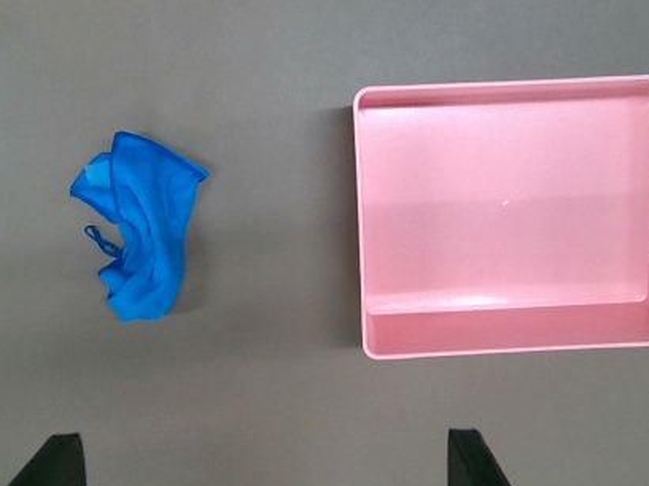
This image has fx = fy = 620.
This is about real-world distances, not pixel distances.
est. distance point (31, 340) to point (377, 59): 0.47m
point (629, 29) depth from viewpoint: 0.60m
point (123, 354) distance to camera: 0.66m
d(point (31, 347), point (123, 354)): 0.10m
